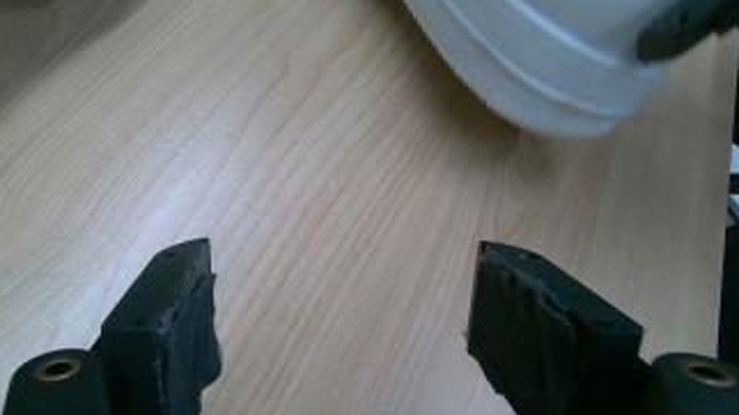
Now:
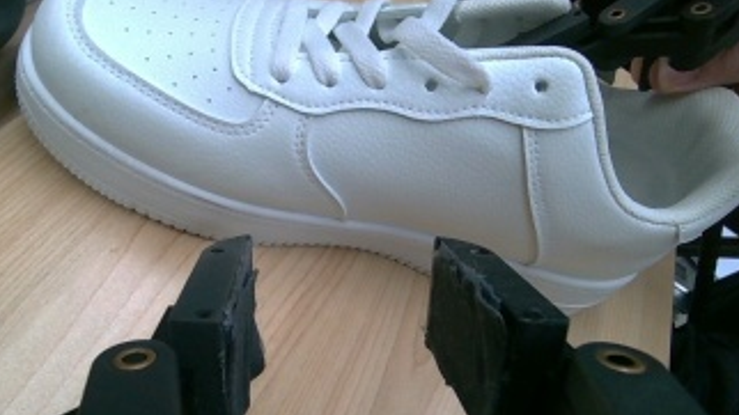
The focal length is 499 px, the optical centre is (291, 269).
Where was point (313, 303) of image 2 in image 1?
[404, 187]
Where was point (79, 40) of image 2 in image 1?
out of view
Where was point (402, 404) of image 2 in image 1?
hidden
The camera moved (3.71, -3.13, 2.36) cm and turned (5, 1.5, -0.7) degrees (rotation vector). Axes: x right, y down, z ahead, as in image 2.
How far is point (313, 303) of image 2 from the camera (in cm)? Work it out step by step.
Match in image 1: (404, 187)
Lens distortion: small
Without the rotation = (404, 187) rotated by (-5, -1.5, 0.7) degrees = (390, 233)
Disparity in x = 390 − 313 = 77 px
Pixels from centre = 390 − 291 = 99 px
Depth = (focal length × move right − pixels from centre × move ahead) ÷ disparity = (499 × 3.71 − 99 × 2.36) ÷ 77 = (1851.29 − 233.64) ÷ 77 = 1617.65 ÷ 77 = 21.0 cm
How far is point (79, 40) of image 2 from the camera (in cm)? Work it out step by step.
Match in image 1: out of view, so can't triangulate
Depth by eye ≈ 16.2 cm
